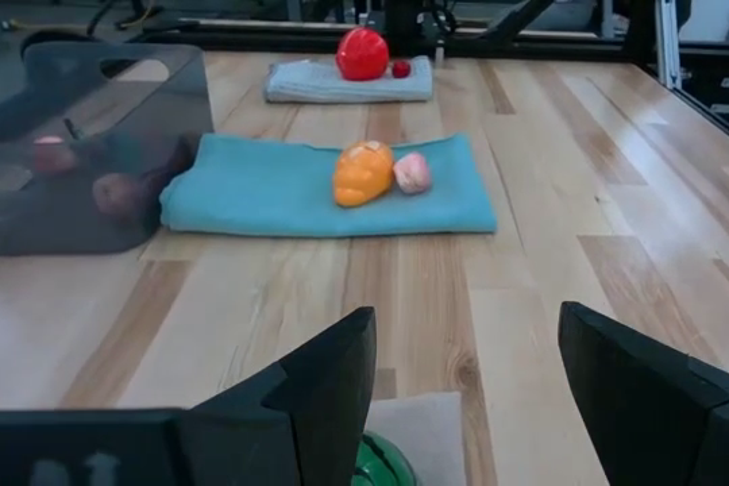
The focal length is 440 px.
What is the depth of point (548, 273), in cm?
29.4
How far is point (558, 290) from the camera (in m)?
0.28
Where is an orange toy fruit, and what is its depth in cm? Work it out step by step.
Pixel: (365, 162)
Edge pixels: (363, 142), (363, 203)
Span in the image = 203 - 142 = 61 px
Actual span ≈ 4.7 cm
Depth = focal length × actual span / span in the image = 440 × 4.7 / 61 = 33.9 cm
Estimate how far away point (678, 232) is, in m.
0.34
